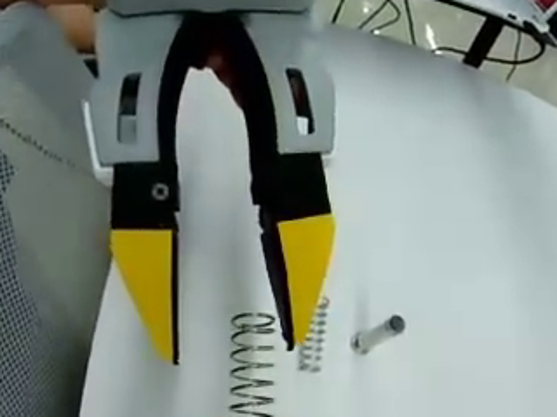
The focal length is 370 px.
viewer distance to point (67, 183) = 24cm
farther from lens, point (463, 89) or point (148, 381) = point (463, 89)
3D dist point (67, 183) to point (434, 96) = 42cm
